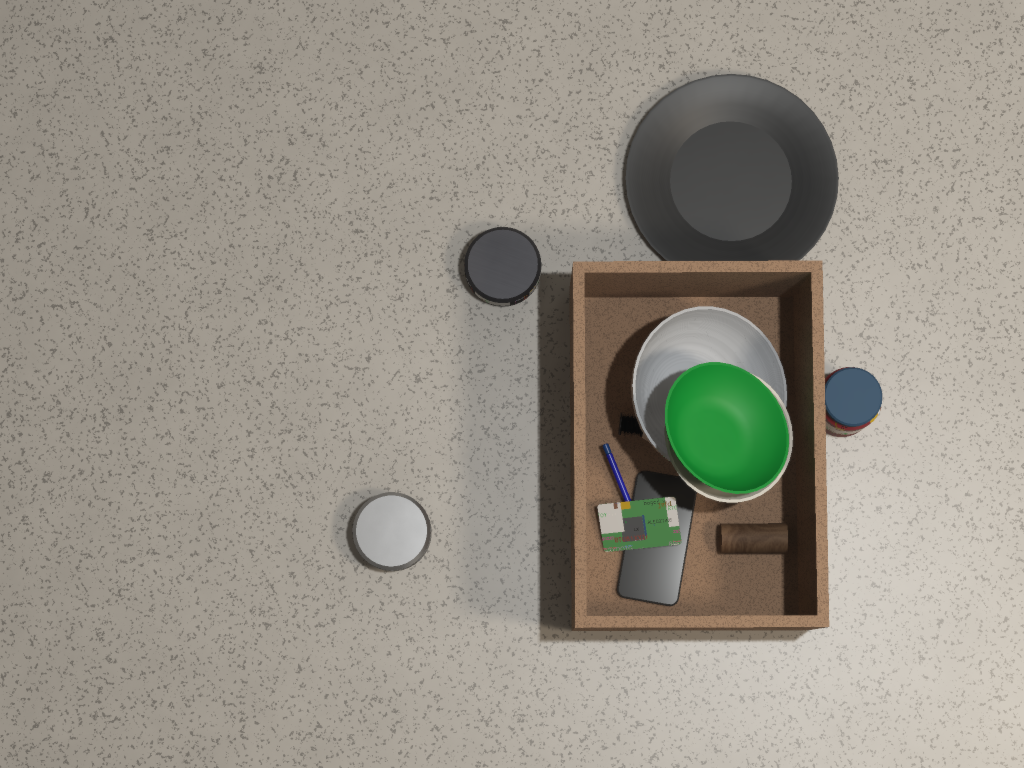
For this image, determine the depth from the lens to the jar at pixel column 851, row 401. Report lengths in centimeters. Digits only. 257
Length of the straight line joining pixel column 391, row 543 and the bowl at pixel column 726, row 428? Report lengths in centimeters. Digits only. 39
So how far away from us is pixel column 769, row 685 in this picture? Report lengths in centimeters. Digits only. 264
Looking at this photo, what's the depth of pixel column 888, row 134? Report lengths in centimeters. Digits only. 271
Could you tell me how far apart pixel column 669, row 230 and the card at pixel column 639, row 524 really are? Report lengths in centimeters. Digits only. 33
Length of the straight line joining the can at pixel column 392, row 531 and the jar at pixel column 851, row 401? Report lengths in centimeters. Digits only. 51
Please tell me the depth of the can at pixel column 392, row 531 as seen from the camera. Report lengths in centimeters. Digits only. 262
